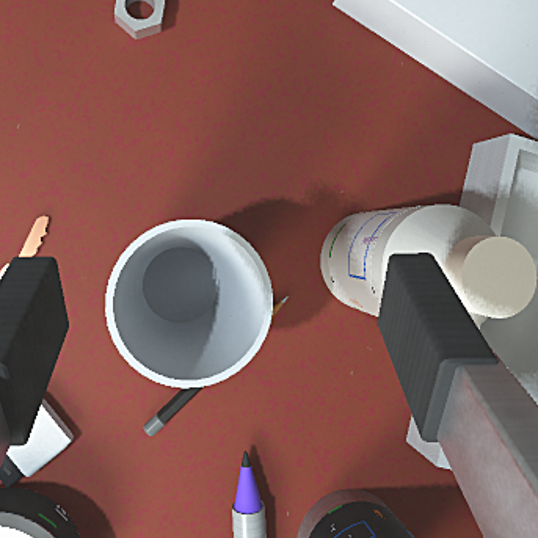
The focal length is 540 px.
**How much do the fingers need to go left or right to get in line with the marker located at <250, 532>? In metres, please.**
Relative to the jaws, the side-to-side position of the marker located at <250, 532> is 0.015 m right.

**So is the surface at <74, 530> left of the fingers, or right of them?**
The side of the gripper that the surface at <74, 530> is on is the left.

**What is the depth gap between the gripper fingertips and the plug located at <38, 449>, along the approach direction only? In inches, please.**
Along where the gripper points, the separation between its tips and the plug located at <38, 449> is 3.2 in.

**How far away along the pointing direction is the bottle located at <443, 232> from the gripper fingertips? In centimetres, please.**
In the pointing direction, the distance still to close between the jaws and the bottle located at <443, 232> is 8.4 cm.

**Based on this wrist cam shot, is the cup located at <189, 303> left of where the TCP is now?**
Yes

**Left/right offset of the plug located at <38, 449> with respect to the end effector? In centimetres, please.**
Taken left-right from the claw, the plug located at <38, 449> is located 9.6 cm left.

